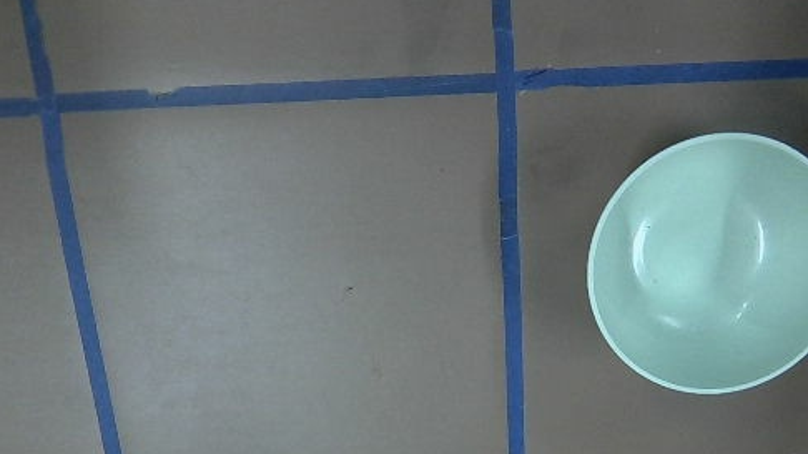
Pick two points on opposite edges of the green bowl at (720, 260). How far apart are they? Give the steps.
Actual span ≈ 13.4 cm
Opposite edges: (719, 133), (719, 393)
Apparent span = 393 - 133 = 260 px
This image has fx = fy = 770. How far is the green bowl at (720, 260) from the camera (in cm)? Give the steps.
Depth = focal length * actual span / apparent span = 770 * 13.4 / 260 = 39.7 cm
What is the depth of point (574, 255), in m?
0.44
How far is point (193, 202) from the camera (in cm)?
42.7
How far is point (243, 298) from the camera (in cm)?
44.4
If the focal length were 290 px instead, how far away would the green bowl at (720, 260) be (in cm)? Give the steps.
Depth = focal length * actual span / apparent span = 290 * 13.4 / 260 = 14.9 cm
